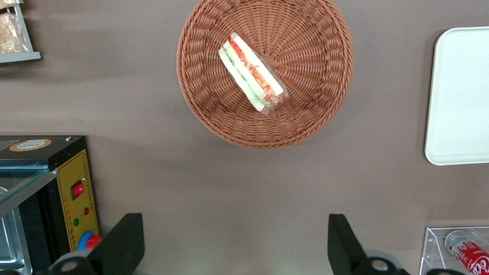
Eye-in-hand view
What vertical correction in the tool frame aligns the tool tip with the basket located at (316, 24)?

up by 14.7 cm

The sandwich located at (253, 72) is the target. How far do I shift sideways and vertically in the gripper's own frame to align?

right by 0.1 cm / up by 6.7 cm

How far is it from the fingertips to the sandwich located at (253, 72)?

34.4 cm

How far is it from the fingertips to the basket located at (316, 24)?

44.7 cm

